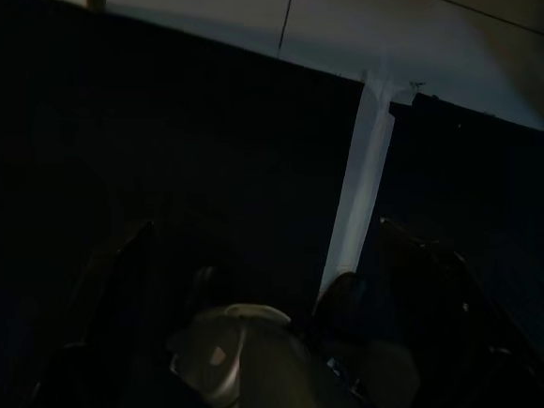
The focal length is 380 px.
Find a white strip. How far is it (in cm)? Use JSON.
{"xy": [361, 192], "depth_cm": 68.9}
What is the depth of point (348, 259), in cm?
68.8
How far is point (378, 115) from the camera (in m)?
0.687
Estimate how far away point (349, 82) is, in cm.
67.5
